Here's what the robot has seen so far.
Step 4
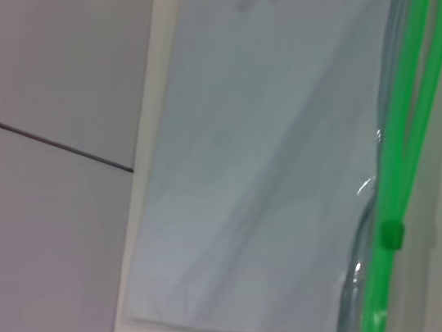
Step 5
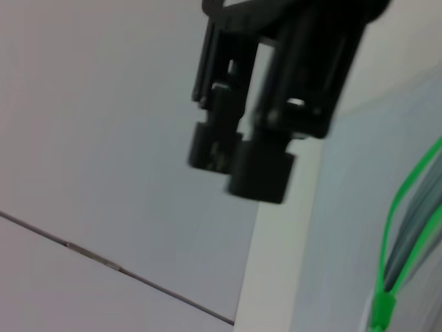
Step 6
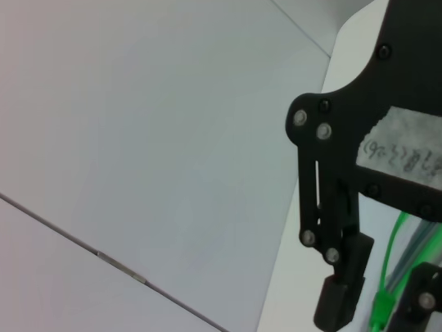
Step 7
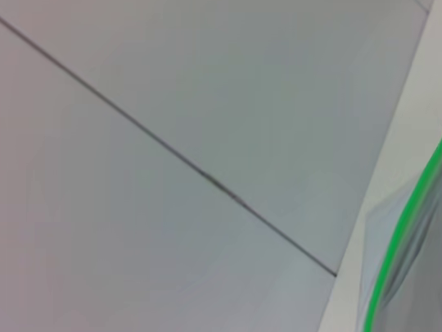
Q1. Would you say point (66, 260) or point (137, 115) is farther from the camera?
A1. point (137, 115)

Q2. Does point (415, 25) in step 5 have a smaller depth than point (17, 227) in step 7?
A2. No.

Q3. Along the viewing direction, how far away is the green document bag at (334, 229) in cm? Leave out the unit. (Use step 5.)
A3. 40.6

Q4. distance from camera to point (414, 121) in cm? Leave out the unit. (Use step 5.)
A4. 39.2

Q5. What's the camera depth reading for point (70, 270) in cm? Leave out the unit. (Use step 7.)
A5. 35.2

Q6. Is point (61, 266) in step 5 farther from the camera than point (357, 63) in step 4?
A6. Yes.

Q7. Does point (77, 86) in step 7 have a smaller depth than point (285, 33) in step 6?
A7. Yes.

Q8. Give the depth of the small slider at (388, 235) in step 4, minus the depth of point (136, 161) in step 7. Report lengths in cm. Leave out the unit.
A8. -14.9

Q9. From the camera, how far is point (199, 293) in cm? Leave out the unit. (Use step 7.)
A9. 40.1

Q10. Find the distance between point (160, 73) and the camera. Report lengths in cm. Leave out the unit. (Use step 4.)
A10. 45.0

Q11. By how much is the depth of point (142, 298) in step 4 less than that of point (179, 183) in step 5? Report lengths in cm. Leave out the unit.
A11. 8.9

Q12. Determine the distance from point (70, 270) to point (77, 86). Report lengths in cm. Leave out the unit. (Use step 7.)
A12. 13.8

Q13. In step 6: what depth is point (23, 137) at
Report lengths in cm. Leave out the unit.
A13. 37.7

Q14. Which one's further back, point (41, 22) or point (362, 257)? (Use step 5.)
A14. point (41, 22)

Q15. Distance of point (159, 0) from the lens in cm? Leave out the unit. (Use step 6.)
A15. 51.3

